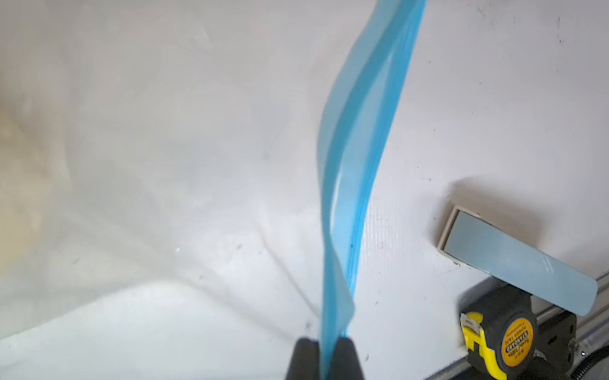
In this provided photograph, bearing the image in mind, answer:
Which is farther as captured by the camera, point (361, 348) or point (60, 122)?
point (361, 348)

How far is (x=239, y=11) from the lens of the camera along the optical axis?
220 millimetres

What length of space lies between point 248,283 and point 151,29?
157 millimetres

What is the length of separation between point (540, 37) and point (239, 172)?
11.29 inches

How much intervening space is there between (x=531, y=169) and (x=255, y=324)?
283 millimetres

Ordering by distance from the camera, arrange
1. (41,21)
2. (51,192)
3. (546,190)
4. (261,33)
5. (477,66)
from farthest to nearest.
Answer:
(546,190) > (477,66) > (261,33) > (51,192) > (41,21)

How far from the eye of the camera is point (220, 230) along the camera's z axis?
0.254 meters

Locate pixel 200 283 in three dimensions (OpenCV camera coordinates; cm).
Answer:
(-6.3, 5.2, 25.8)

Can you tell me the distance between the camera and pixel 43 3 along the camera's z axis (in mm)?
183

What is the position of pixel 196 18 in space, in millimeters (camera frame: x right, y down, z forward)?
(-59, -88, 212)

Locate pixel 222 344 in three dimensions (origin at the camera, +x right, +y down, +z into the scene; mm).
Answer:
(-52, 92, 277)

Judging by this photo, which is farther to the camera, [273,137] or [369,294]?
[369,294]

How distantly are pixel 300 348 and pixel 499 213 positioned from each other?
328 millimetres

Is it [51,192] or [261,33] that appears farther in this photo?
[261,33]

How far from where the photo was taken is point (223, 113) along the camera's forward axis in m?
0.233

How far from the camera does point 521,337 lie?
0.372 metres

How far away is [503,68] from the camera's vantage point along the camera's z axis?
0.321 meters

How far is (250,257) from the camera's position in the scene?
0.268 metres

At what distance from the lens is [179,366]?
26.8 centimetres

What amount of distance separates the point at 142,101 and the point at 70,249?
0.265 ft

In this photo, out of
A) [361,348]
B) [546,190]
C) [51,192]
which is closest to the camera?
[51,192]

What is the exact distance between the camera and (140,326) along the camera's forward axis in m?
0.249
